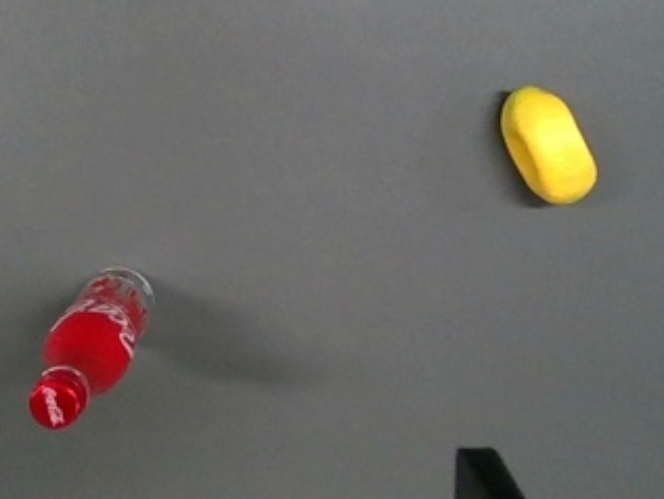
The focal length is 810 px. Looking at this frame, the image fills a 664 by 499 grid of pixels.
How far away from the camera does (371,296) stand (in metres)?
0.61

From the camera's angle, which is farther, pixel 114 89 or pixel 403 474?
pixel 403 474

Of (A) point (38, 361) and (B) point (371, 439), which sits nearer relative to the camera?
(A) point (38, 361)

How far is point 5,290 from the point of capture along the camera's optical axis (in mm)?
589

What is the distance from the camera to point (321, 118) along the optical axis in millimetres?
581

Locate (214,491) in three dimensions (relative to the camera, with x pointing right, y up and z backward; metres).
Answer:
(-0.093, -0.189, -0.640)

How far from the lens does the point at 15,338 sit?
598 millimetres

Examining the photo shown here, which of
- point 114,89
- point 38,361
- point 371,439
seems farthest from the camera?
point 371,439

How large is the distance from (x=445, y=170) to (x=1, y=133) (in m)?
0.33

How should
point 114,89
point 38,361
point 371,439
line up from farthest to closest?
point 371,439 > point 38,361 > point 114,89

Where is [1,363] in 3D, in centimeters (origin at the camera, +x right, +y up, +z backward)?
(-25.2, -8.7, -60.1)

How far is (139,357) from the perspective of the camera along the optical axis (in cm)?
61.0

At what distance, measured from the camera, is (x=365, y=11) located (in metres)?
0.57

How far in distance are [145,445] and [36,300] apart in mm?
140

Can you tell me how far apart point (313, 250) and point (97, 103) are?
19.0cm

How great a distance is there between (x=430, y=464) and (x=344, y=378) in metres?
0.10

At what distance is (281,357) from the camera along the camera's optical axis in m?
0.62

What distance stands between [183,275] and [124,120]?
12.2cm

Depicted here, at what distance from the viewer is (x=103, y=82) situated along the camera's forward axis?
0.56m

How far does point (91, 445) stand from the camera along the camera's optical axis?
623 millimetres

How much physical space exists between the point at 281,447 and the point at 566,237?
26.8 centimetres

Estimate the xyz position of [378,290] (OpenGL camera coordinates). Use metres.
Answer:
(0.033, -0.030, -0.614)

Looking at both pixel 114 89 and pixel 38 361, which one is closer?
pixel 114 89
